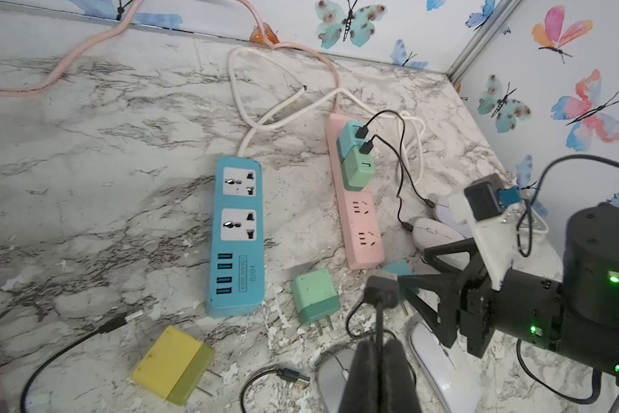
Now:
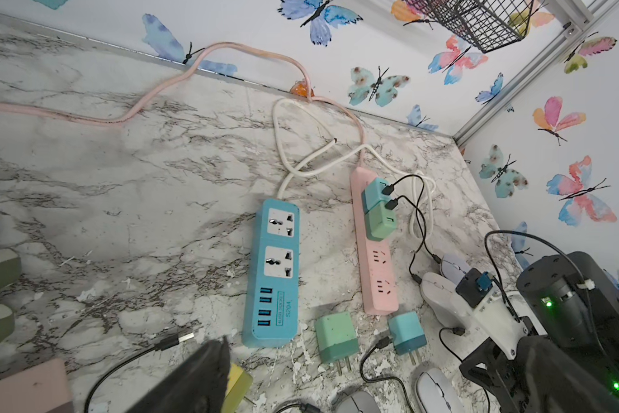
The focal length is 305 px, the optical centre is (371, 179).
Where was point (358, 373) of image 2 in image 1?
[344, 331]
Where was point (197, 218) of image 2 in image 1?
[143, 188]
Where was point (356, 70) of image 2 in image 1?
[321, 4]
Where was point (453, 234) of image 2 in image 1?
[448, 176]
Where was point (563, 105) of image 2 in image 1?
[566, 15]
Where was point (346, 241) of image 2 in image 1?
[324, 195]
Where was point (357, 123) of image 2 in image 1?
[331, 67]
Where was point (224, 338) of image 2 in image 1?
[184, 311]
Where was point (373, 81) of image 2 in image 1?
[344, 16]
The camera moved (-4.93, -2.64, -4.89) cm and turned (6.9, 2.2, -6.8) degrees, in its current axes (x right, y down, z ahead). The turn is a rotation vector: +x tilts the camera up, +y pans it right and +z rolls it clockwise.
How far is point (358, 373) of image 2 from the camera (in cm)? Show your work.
Same point in image 1: (344, 331)
Lens distortion: small, but non-square pixels can throw off triangulation
Depth by eye ≈ 37.0 cm
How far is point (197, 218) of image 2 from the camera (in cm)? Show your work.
Same point in image 1: (143, 188)
Lens distortion: small
With the camera's turn undone = (143, 188) rotated by (-6.9, -2.2, 6.8) degrees = (121, 197)
Shift in x = 121 - 197 = -76 px
Pixels from centre = 121 - 371 = -250 px
Depth = (focal length × move right - pixels from centre × move ahead) / shift = (305 × (-4.93) - (-250) × (-4.89)) / (-76) = (-1503.65 - 1222.5) / (-76) = -2726.15 / (-76) = 35.9 cm
